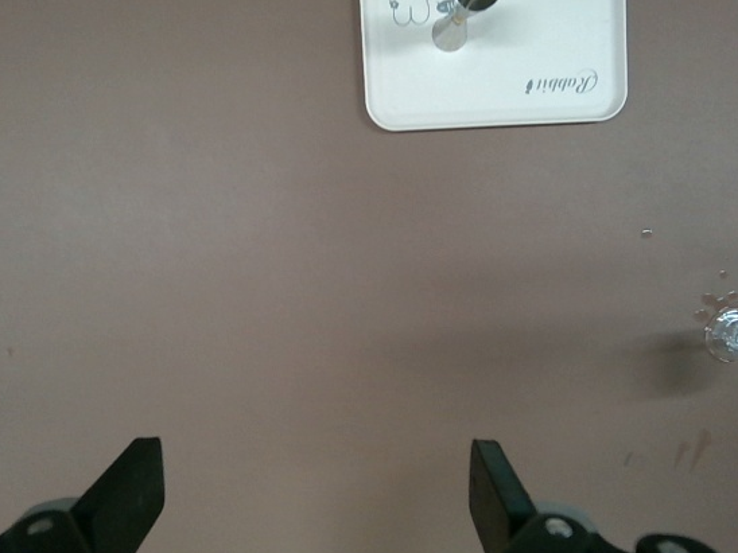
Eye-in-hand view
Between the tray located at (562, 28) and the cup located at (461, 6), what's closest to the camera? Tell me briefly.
Going with the cup.
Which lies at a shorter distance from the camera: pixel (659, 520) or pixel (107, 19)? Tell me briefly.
Pixel (107, 19) is nearer.
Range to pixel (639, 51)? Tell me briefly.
Close to 62.8 centimetres.
